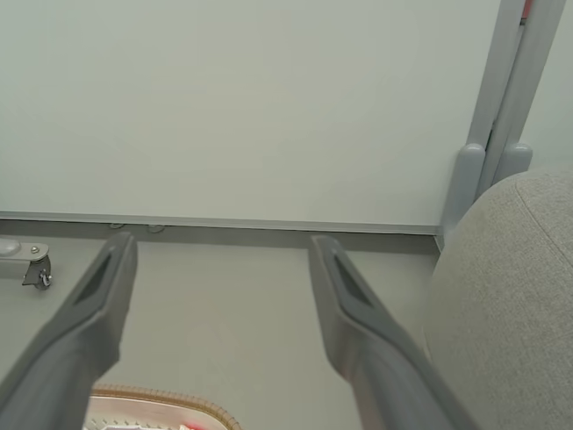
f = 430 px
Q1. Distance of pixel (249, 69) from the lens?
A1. 66.3 centimetres

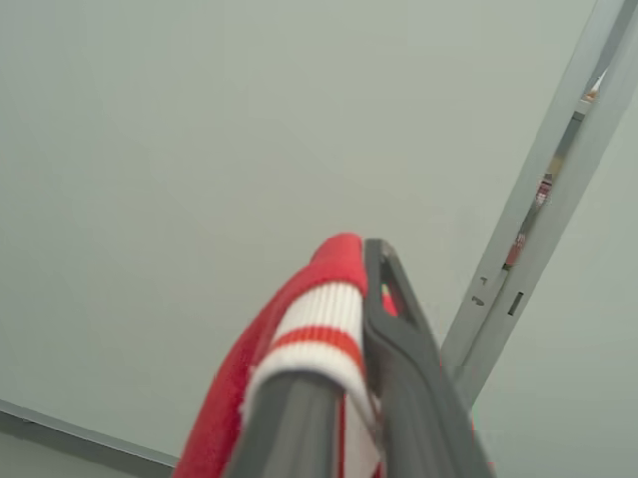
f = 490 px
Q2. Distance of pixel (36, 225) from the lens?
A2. 66.7 centimetres

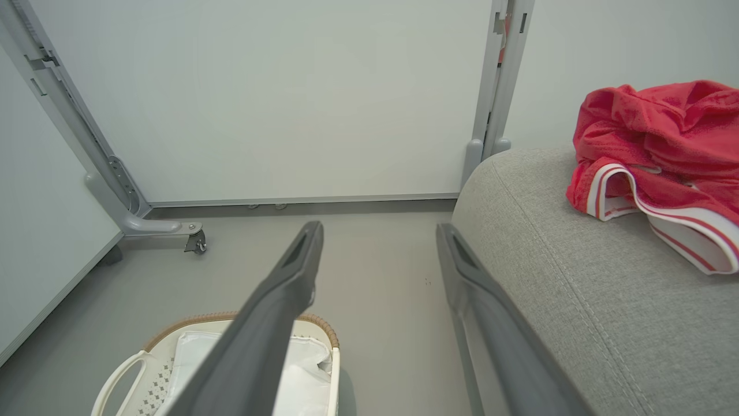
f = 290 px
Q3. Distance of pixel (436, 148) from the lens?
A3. 72.4 centimetres

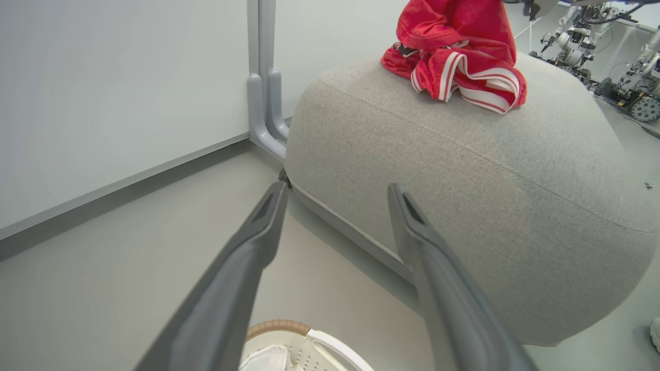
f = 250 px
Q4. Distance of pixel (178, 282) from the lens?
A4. 44.2 centimetres

